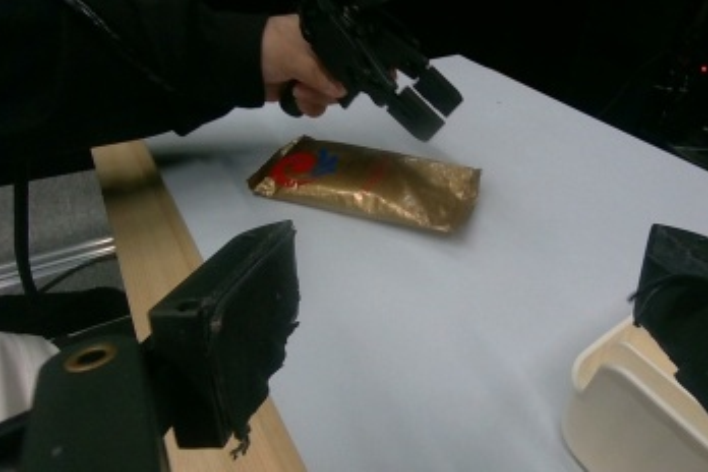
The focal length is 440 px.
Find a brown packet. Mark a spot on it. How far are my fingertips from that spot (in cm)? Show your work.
Where the fingertips would meet: at (457, 253), depth: about 11.2 cm
Brown packet: at (352, 180), depth: about 39.1 cm
Forward = object depth - fingertip depth = 39.1 - 11.2 = 27.9 cm
Right of the fingertips: about -7.0 cm
Down from the fingertips: about -4.8 cm
Distance = sqrt(forward^2 + right^2 + down^2) = sqrt(27.9^2 + (-7.0)^2 + (-4.8)^2) = 29.2 cm
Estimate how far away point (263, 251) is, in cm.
7.8
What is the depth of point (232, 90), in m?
0.370
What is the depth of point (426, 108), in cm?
32.7
